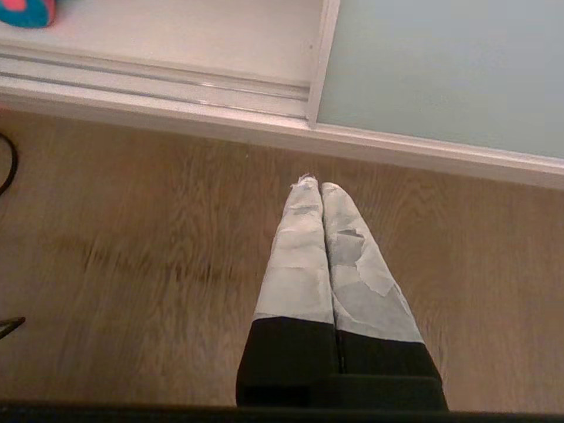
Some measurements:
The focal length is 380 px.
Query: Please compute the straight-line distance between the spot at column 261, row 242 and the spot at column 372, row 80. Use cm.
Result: Roughly 34.9 cm in a straight line.
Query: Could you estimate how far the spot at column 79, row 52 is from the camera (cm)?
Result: About 74.6 cm from the camera.
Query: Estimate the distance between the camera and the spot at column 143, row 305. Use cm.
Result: Around 67.9 cm.
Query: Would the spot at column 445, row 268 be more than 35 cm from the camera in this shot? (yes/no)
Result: yes
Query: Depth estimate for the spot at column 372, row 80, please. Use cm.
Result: The camera is 56.5 cm from the spot at column 372, row 80.
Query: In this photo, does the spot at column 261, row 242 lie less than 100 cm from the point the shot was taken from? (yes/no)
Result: yes
